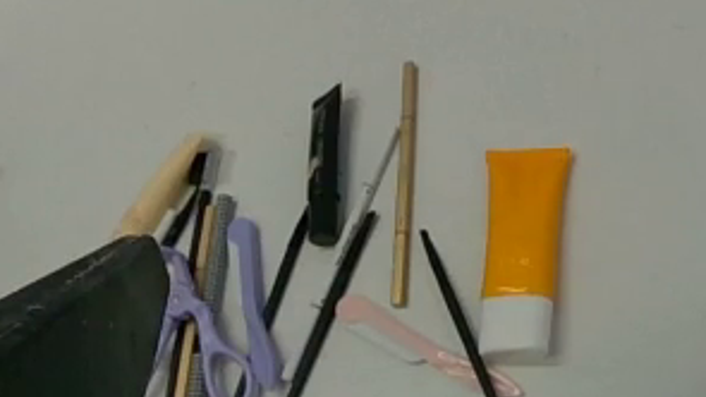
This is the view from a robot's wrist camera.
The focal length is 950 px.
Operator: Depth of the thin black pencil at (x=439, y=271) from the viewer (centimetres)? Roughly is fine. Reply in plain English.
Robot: Maybe 48 centimeters.
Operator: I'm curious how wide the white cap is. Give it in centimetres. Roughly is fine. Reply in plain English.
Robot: 3 centimeters, roughly.
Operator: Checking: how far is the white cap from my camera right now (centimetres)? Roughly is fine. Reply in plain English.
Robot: 45 centimeters.
